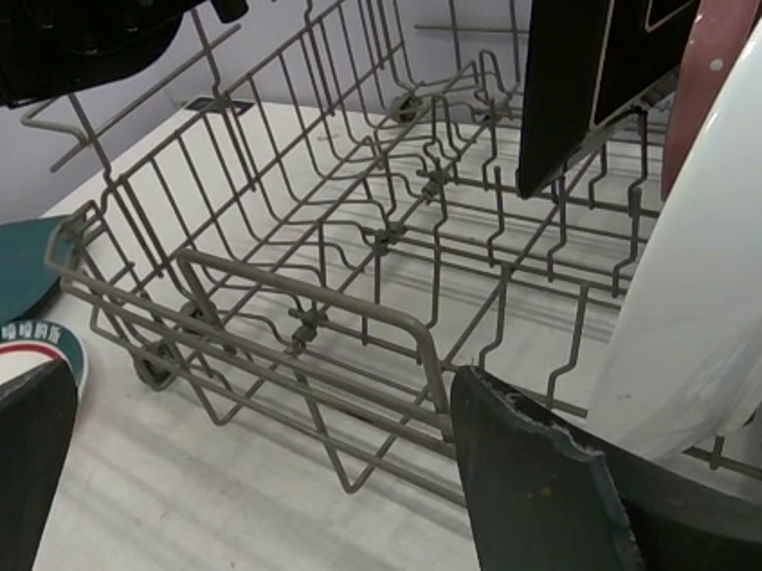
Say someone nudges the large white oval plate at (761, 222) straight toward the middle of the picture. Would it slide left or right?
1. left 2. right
1
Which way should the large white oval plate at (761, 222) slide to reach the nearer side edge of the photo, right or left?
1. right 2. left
1
